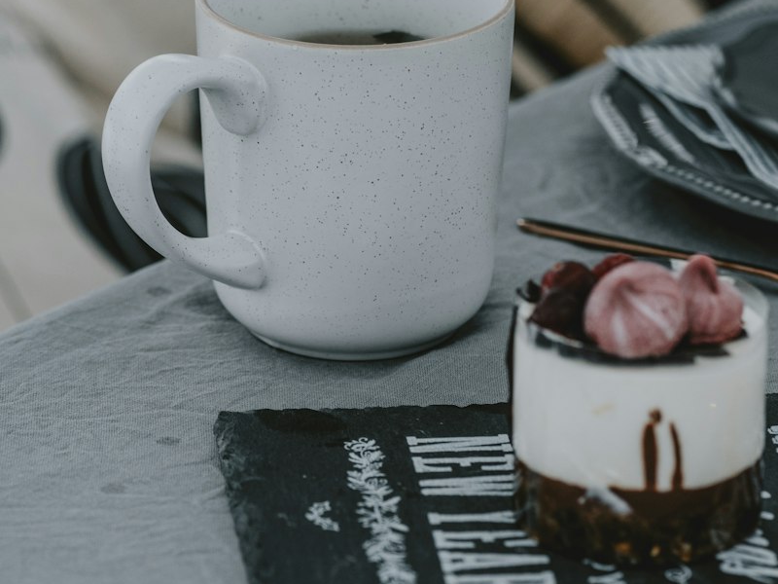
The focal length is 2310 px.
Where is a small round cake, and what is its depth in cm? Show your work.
Position in the image: (640, 413)
Edge pixels: (631, 565), (643, 261)
Apparent size = sqrt((643 - 631)^2 + (565 - 261)^2) = 304 px
True size: about 7.1 cm
Depth = focal length * true size / apparent size = 2310 * 7.1 / 304 = 54.0 cm
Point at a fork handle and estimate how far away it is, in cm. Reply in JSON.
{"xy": [645, 248], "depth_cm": 70.9}
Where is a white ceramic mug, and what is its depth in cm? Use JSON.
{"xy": [335, 147], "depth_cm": 62.5}
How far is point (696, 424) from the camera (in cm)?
54.0
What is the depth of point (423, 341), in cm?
65.3
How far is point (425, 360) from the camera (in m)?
0.653
